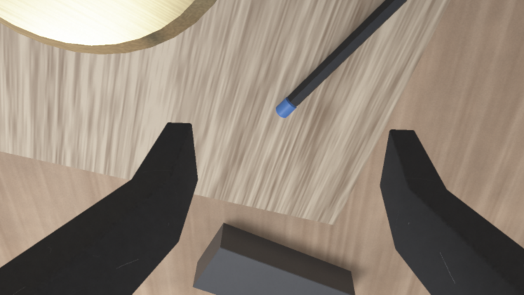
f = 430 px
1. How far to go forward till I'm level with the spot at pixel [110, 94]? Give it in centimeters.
About 9.6 centimeters.
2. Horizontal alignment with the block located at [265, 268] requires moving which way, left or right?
Left.
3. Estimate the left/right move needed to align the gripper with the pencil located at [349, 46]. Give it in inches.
Right: 1.1 inches.
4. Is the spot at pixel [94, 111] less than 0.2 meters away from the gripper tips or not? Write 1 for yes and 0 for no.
1
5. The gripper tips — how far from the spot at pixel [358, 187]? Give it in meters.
About 0.150 meters.
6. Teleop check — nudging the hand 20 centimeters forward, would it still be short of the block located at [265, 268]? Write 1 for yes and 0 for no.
0
